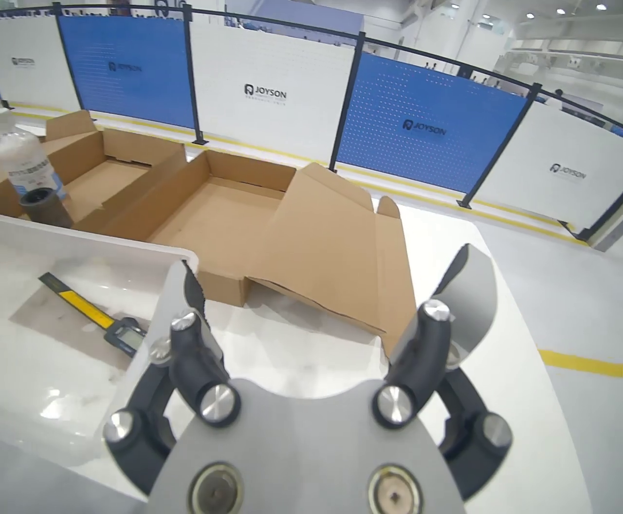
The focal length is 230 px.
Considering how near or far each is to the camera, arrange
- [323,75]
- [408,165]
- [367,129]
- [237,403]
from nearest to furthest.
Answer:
[237,403] < [323,75] < [367,129] < [408,165]

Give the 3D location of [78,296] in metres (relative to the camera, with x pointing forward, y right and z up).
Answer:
(0.295, -0.311, -0.065)

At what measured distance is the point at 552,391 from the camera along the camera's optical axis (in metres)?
0.305

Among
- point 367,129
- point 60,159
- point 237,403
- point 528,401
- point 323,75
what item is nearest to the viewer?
point 237,403

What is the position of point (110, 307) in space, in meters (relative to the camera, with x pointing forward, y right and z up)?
(0.300, -0.266, -0.079)

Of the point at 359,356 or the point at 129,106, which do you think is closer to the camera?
the point at 359,356

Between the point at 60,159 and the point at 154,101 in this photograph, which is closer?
the point at 60,159

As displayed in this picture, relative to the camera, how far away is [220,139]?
8.368ft

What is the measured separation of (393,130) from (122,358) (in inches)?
97.48

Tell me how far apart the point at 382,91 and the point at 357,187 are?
1.921 metres

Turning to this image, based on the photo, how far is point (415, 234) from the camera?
1.702 feet

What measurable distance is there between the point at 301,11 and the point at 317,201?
10.110 ft

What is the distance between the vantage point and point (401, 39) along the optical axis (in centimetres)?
219.7

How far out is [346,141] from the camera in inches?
90.90

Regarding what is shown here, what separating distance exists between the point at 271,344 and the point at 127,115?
3467 millimetres

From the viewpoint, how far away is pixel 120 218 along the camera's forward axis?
336 millimetres

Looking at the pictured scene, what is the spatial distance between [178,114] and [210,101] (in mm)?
441

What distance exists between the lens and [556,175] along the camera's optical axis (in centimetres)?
204.4

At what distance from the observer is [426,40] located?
217.3cm

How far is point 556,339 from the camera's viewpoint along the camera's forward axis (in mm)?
1319

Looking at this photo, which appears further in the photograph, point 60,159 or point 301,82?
point 301,82

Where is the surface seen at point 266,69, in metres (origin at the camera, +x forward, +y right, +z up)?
(2.019, -0.378, 1.596)

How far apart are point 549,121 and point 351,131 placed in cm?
167.7
